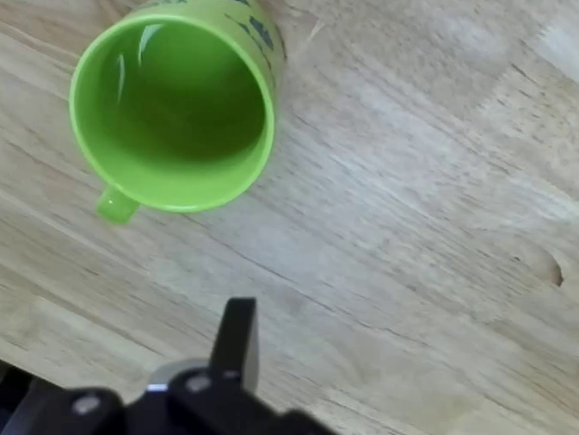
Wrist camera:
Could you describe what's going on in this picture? A bright green mug with a dark printed design sits near the top left of a pale wooden surface, with its open end facing the camera. Dark gripper parts poke in from the bottom left, and the rest of the surface is mostly bare.
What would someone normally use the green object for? It's normally used for drinking beverages such as coffee or tea.
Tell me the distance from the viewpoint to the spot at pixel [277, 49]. 31.3cm
